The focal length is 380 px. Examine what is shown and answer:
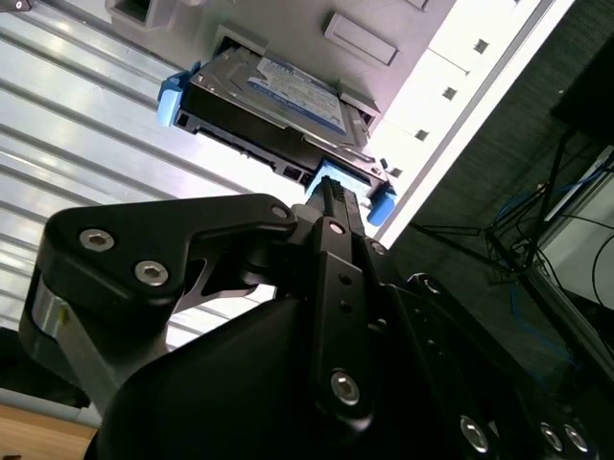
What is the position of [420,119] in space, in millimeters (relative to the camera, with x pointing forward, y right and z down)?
(322, 97, -92)

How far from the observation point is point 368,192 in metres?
0.185

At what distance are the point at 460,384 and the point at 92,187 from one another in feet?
1.208

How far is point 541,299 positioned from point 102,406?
46.46 inches

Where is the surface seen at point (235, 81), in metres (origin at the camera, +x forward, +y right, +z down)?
(0.182, -0.034, -0.070)

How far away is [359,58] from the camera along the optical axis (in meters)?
0.288

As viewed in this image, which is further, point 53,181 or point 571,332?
point 571,332

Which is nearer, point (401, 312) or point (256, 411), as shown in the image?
point (256, 411)

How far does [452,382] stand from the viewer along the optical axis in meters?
0.077

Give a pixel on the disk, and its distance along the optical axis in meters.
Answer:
(279, 91), 0.208 meters

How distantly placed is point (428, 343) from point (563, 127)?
4.392ft

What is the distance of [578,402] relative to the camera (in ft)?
5.334

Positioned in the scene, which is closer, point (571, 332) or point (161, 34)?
point (161, 34)

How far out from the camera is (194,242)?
9.2cm

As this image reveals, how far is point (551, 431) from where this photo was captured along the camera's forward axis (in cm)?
8.1

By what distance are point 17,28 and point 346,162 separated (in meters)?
0.288

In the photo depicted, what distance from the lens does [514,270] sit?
3.440ft

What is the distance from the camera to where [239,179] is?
352mm
